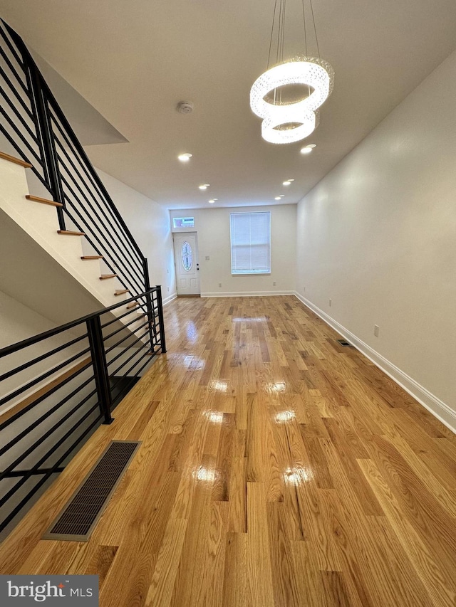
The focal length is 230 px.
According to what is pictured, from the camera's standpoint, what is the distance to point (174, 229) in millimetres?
7465

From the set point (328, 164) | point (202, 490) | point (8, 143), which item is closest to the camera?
point (202, 490)

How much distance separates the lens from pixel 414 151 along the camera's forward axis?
2.10 m

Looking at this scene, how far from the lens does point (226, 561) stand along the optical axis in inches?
40.6

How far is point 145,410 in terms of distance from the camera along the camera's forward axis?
2082 mm

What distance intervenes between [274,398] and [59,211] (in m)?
2.45

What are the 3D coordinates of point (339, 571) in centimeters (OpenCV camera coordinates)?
(47, 114, 99)

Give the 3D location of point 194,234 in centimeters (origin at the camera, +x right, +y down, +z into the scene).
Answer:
(-107, -223, 753)

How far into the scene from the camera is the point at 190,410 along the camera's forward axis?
6.75ft

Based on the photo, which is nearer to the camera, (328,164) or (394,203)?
(394,203)

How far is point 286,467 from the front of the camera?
1478 mm

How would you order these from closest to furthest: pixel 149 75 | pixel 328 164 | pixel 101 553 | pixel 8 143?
pixel 101 553, pixel 149 75, pixel 8 143, pixel 328 164

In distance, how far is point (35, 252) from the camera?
170 centimetres

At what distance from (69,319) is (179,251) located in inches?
199

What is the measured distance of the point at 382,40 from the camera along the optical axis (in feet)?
5.26

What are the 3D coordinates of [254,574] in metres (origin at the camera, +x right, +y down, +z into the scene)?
(0.11, 1.15, 0.99)

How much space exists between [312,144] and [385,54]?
1.38 meters

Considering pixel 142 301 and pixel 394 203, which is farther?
pixel 142 301

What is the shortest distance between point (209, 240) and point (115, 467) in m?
6.62

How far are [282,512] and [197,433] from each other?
0.78 metres

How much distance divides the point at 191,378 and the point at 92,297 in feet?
4.35

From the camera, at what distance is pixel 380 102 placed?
7.38 ft

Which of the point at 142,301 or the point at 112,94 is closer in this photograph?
the point at 112,94
